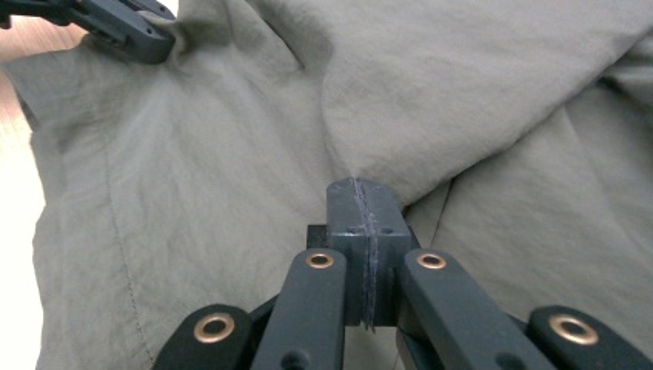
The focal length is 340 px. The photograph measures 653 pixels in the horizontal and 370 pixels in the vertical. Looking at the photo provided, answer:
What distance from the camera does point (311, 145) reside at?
0.15m

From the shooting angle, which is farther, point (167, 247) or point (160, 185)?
point (160, 185)

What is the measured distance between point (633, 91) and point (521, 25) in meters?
0.06

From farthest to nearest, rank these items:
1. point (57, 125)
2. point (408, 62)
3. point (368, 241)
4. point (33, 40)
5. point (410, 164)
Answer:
point (33, 40)
point (57, 125)
point (408, 62)
point (410, 164)
point (368, 241)

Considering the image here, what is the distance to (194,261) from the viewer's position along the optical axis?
122mm

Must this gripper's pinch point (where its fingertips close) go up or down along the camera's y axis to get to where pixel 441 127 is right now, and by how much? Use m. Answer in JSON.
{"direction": "up", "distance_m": 0.028}

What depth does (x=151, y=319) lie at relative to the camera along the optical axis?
10.8cm

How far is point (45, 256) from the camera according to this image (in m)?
0.15

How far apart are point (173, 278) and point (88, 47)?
0.18m

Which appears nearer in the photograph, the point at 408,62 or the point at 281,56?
the point at 408,62

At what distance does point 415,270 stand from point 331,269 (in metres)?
0.02

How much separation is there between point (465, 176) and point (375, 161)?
0.04m

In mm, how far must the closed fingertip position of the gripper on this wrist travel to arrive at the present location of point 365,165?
16

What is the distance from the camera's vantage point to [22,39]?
231 millimetres

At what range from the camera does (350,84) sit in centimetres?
14.6

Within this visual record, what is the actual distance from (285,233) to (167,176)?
69 mm

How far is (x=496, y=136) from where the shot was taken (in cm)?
12.5

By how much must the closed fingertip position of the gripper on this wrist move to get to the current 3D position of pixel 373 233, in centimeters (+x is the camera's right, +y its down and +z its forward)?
(0.2, 0.5, -3.4)

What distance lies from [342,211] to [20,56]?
0.869 feet

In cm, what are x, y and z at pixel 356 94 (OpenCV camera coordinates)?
(1.3, -3.9, 14.4)

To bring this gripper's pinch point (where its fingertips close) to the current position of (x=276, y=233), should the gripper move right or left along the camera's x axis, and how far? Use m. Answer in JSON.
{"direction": "left", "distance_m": 0.028}

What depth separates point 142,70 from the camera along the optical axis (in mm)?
205

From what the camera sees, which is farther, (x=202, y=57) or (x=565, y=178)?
(x=202, y=57)

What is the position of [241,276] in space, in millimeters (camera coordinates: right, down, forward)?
(-29, 32, 116)

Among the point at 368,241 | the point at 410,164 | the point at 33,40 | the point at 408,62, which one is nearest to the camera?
the point at 368,241

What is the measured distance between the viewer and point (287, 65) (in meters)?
0.18

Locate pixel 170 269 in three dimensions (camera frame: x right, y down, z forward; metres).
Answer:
(-0.056, 0.030, 0.120)
